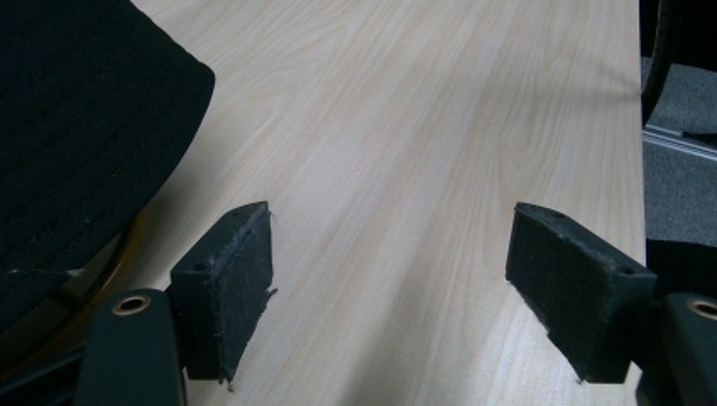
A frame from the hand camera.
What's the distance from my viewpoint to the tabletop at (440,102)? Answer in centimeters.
Around 25.8 cm.
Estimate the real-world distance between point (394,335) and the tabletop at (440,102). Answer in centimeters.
Around 16.7 cm.
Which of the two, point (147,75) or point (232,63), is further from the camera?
Point (232,63).
